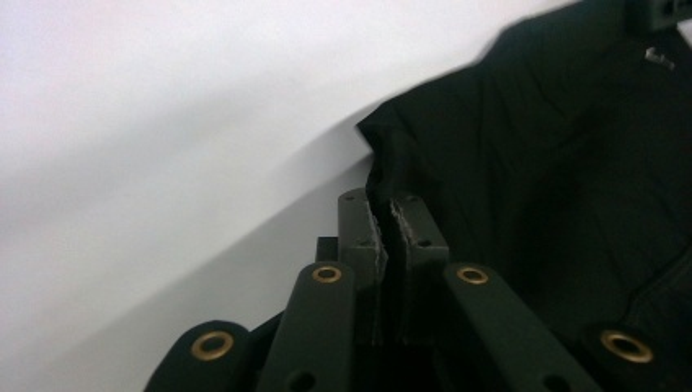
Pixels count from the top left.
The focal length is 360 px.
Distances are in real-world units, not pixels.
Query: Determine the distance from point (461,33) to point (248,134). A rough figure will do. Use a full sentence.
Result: Between point (461,33) and point (248,134), the distance is 13 centimetres.
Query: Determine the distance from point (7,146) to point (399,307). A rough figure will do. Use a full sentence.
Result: Between point (7,146) and point (399,307), the distance is 12 centimetres.
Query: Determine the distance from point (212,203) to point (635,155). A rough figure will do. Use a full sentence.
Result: Between point (212,203) and point (635,155), the distance is 22 centimetres.
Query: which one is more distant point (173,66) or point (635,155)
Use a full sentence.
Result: Measured from the camera, the farther of point (173,66) and point (635,155) is point (635,155).
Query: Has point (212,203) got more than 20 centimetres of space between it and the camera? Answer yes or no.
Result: no
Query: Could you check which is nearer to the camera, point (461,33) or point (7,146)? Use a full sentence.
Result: From the camera's viewpoint, the closer of point (461,33) and point (7,146) is point (7,146).
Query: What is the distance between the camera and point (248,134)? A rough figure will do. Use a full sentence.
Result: The distance between the lens and point (248,134) is 13 centimetres.
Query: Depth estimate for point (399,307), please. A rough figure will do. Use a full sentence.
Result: Point (399,307) sits 8 centimetres from the camera.
